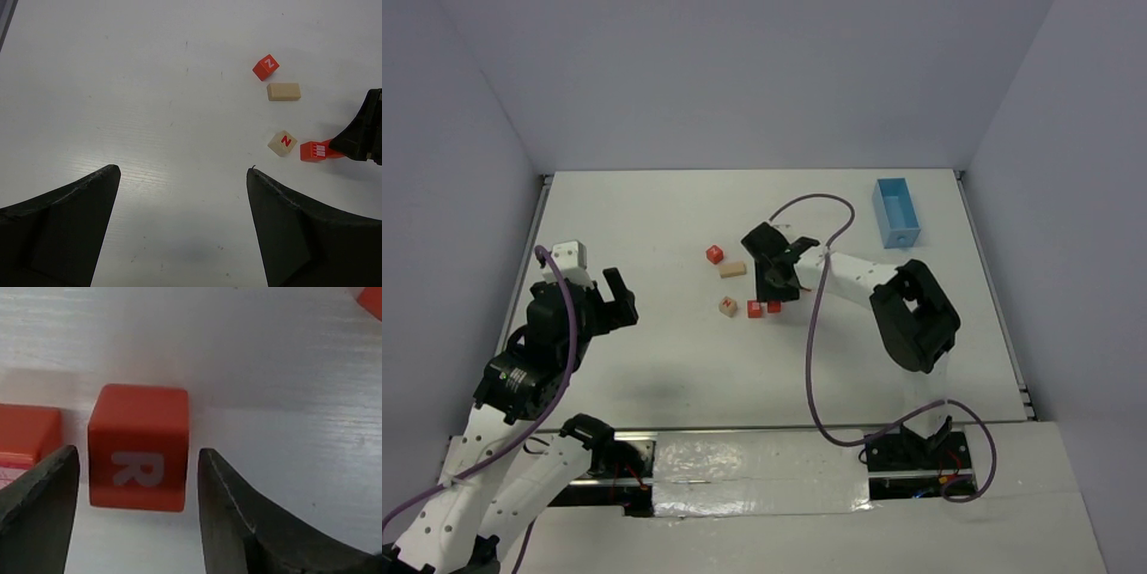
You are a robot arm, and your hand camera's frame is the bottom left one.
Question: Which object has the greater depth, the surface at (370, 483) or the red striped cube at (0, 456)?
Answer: the surface at (370, 483)

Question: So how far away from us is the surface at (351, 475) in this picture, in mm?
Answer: 183 mm

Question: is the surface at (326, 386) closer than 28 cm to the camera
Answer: yes

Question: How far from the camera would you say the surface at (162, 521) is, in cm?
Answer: 19.2 cm

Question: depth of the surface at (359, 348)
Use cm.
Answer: 16.1 cm

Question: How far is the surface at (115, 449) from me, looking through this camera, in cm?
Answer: 14.4 cm

